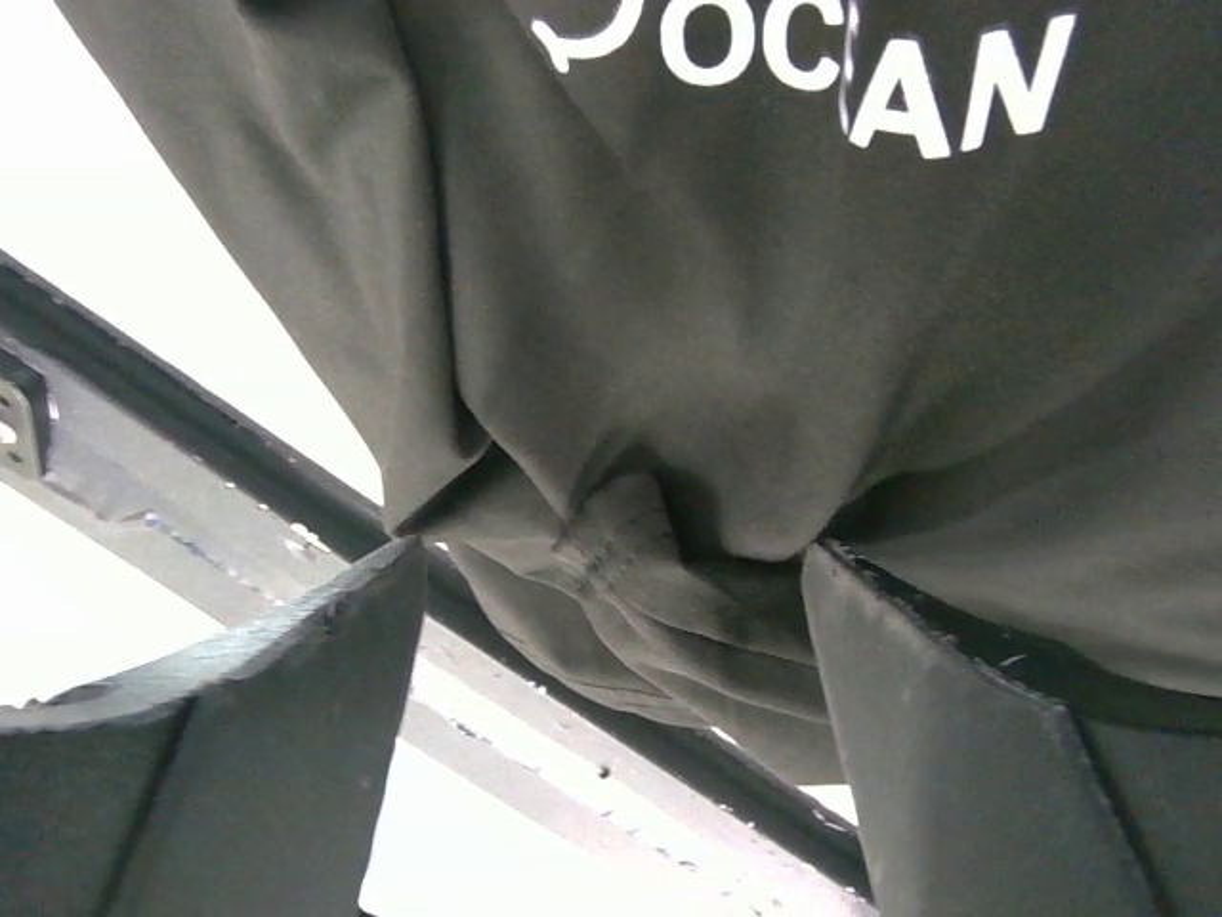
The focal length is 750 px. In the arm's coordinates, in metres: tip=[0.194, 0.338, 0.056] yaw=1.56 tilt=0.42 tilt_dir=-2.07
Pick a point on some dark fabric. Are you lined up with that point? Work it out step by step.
Dark fabric: at (919, 335)
Where the gripper would land: (641, 497)
Gap right in the picture: about 0.045 m
Gap up in the picture: about 0.048 m
Picture right, in the arm's axes = (cos(yaw), sin(yaw)) = (cos(1.56), sin(1.56)) = (0.011, 1.000)
Picture up, in the arm's axes = (-sin(yaw), cos(yaw)) = (-1.000, 0.011)
Move = gap right * picture right + gap up * picture up = 0.045 * (0.011, 1.000) + 0.048 * (-1.000, 0.011) = (-0.048, 0.046) m
Target = tip + move = (0.194, 0.338) + (-0.048, 0.046) = (0.146, 0.384) m
Distance to move = sqrt((-0.048)^2 + 0.046^2) = 0.066 m
Lined up (within 0.02 m)? 0.066 >= 0.02, so no
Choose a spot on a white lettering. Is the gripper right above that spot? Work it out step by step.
White lettering: at (902, 71)
Where the gripper would land: (641, 497)
Gap right in the picture: about 0.035 m
Gap up in the picture: about 0.085 m
Picture right, in the arm's axes = (cos(yaw), sin(yaw)) = (cos(1.56), sin(1.56)) = (0.011, 1.000)
Picture up, in the arm's axes = (-sin(yaw), cos(yaw)) = (-1.000, 0.011)
Move = gap right * picture right + gap up * picture up = 0.035 * (0.011, 1.000) + 0.085 * (-1.000, 0.011) = (-0.085, 0.036) m
Target = tip + move = (0.194, 0.338) + (-0.085, 0.036) = (0.109, 0.374) m
Distance to move = sqrt((-0.085)^2 + 0.036^2) = 0.092 m
Lined up (within 0.02 m)? 0.092 >= 0.02, so no
